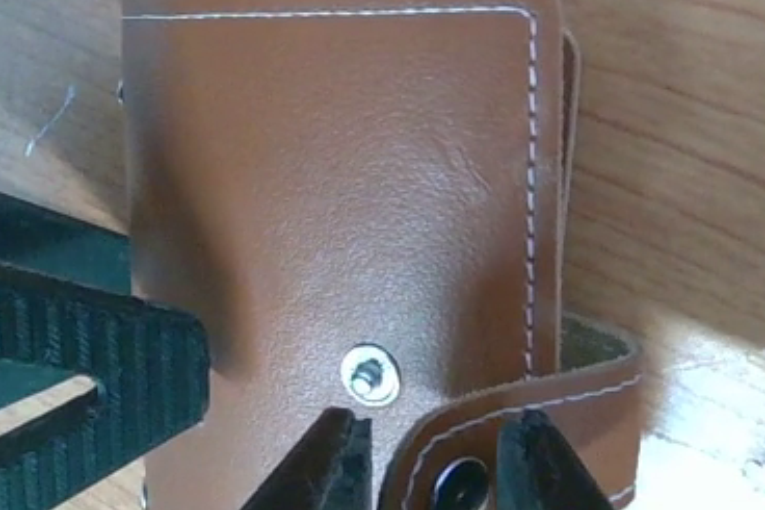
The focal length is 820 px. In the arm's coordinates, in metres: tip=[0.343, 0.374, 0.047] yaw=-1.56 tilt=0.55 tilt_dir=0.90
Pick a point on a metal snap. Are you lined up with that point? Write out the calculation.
Metal snap: pixel (460, 492)
Where the gripper would land: (471, 412)
Gap right in the picture ≈ 0.012 m
Gap up in the picture ≈ 0.008 m (as if seen from straight overhead; perspective puts the point's pixel below the landing spot)
Picture right, in the arm's axes = (cos(yaw), sin(yaw)) = (cos(-1.56), sin(-1.56)) = (0.011, -1.000)
Picture up, in the arm's axes = (-sin(yaw), cos(yaw)) = (1.000, 0.011)
Move = gap right · picture right + gap up · picture up = 0.012 · (0.011, -1.000) + 0.008 · (1.000, 0.011) = (0.008, -0.012) m
New position = tip + move = (0.343, 0.374) + (0.008, -0.012) = (0.351, 0.362) m
Distance to move = √(0.008² + (-0.012)²) = 0.014 m
Lined up (within 0.02 m)? 0.014 < 0.02, so yes
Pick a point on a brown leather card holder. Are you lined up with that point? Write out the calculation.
Brown leather card holder: pixel (350, 153)
Where the gripper would land: (471, 412)
Gap right in the picture ≈ -0.018 m
Gap up in the picture ≈ 0.033 m
Picture right, in the arm's axes = (cos(yaw), sin(yaw)) = (cos(-1.56), sin(-1.56)) = (0.011, -1.000)
Picture up, in the arm's axes = (-sin(yaw), cos(yaw)) = (1.000, 0.011)
Move = gap right · picture right + gap up · picture up = -0.018 · (0.011, -1.000) + 0.033 · (1.000, 0.011) = (0.033, 0.018) m
New position = tip + move = (0.343, 0.374) + (0.033, 0.018) = (0.376, 0.392) m
Distance to move = √(0.033² + 0.018²) = 0.038 m
Lined up (within 0.02 m)? 0.038 ≥ 0.02, so no
